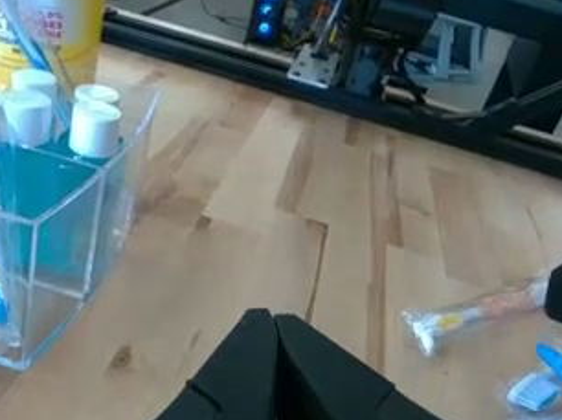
Prompt: Give me the width of the white cap at (96, 116), please. Reply in plain English.
Response: I'd put it at 0.9in.

